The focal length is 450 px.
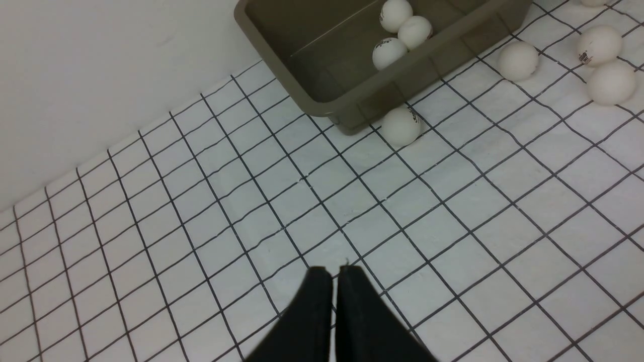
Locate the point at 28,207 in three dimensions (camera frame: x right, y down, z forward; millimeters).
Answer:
(-382, 27, 591)

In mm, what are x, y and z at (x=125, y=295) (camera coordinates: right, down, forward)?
(-210, 115, 483)

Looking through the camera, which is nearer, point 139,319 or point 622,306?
point 622,306

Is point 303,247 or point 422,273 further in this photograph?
point 303,247

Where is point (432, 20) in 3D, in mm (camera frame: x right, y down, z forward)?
(132, -201, 553)

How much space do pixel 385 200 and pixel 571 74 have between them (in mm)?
230

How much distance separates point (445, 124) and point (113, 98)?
0.39 metres

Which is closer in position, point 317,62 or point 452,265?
point 452,265

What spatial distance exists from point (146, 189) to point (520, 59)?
1.451ft

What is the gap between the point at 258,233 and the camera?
1.563ft

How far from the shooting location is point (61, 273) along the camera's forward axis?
20.52 inches

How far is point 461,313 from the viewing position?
381 millimetres

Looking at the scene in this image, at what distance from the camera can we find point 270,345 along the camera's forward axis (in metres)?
0.08

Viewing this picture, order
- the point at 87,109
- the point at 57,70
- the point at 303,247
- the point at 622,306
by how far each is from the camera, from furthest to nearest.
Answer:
the point at 87,109 > the point at 57,70 > the point at 303,247 > the point at 622,306

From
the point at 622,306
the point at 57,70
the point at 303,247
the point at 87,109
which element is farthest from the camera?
the point at 87,109

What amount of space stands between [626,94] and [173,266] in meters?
0.48

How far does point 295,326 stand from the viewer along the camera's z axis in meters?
0.09

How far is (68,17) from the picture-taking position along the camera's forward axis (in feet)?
1.52

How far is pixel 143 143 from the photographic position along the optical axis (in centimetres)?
59.2

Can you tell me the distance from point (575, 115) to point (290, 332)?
1.472 ft

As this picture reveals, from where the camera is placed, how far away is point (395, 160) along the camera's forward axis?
1.556 feet

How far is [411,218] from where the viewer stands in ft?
1.43

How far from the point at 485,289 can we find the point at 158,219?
0.36 meters
